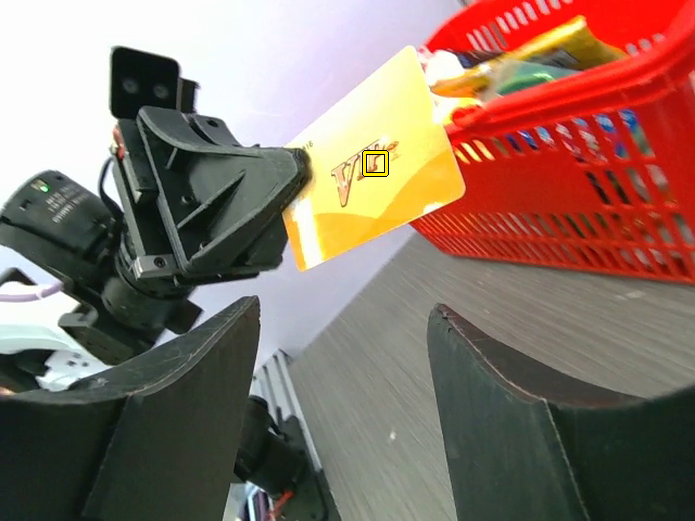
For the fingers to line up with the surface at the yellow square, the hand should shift 1.2 cm to the right.
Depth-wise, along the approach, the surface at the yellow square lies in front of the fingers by 4.0 cm.
